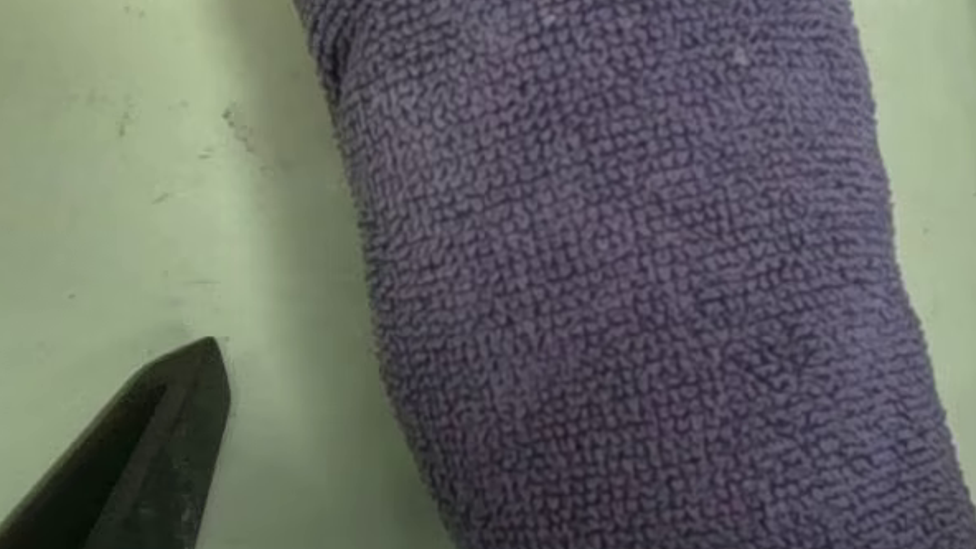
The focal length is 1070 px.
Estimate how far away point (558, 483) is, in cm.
9.7
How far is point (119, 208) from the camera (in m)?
0.13
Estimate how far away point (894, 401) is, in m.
0.10
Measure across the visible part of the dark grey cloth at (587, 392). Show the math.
Physical size ~ 5.2 cm
Edges: (408, 436), (913, 313)
Size in the image = sqrt((913 - 408)**2 + (436 - 313)**2) = 520 px
